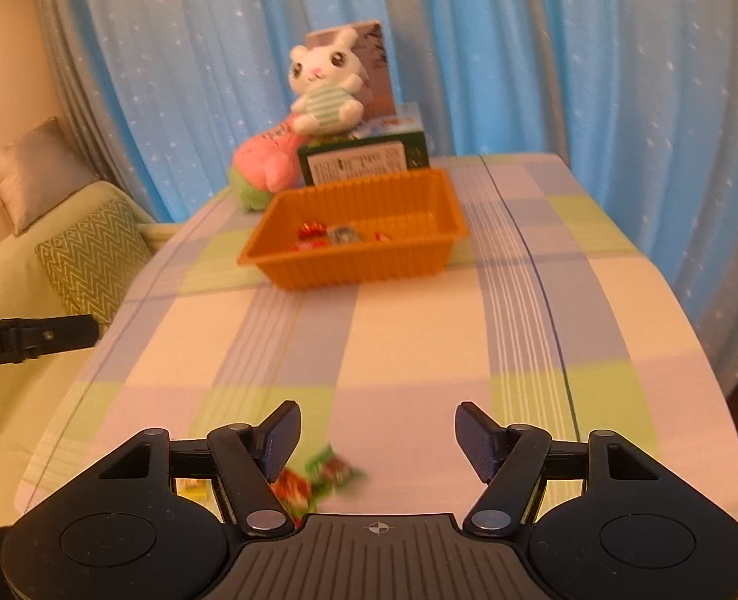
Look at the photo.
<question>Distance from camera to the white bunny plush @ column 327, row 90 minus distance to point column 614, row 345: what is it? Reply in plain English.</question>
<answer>My estimate is 217 millimeters.</answer>
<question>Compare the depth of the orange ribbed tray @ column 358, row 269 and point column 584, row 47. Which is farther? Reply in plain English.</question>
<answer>Point column 584, row 47.</answer>
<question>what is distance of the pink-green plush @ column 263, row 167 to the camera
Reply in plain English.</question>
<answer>About 658 millimeters from the camera.</answer>
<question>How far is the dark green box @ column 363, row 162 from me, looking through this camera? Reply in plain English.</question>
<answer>It's roughly 582 millimeters from the lens.</answer>
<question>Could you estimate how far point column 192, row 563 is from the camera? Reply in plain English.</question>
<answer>Somewhere near 42 millimeters.</answer>
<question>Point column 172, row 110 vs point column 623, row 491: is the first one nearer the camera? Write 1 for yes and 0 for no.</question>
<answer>0</answer>
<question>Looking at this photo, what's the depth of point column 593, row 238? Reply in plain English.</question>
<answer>Around 470 millimeters.</answer>
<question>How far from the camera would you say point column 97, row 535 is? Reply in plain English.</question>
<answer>I'd estimate 42 millimeters.</answer>
